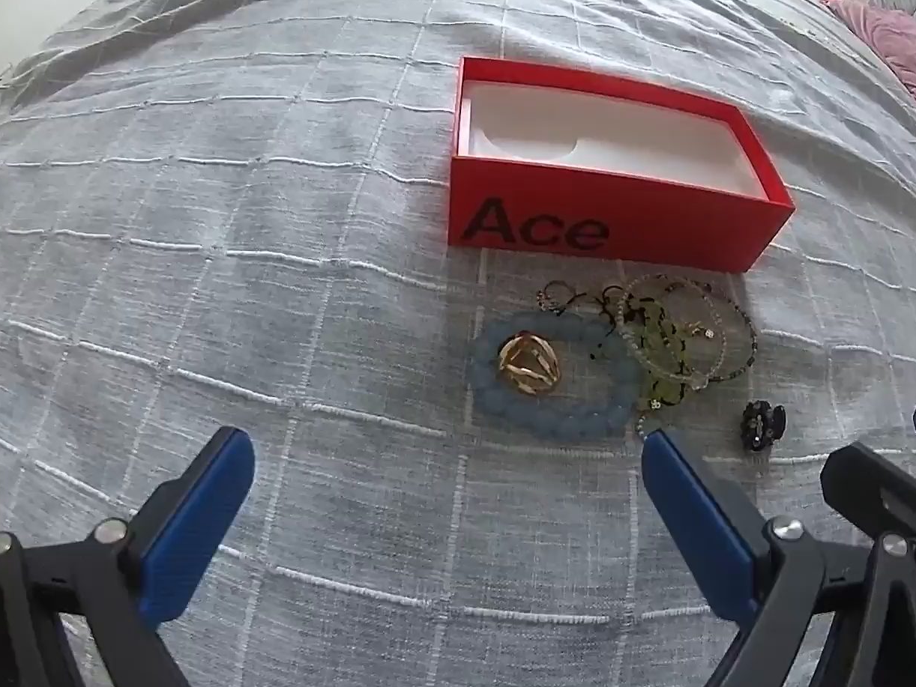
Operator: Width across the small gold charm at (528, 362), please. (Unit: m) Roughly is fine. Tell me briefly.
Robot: It's about 0.03 metres across.
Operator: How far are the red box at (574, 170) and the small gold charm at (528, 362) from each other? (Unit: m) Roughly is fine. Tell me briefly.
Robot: 0.09 metres or so.
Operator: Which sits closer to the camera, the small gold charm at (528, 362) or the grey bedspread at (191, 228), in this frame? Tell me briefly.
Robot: The small gold charm sits closer.
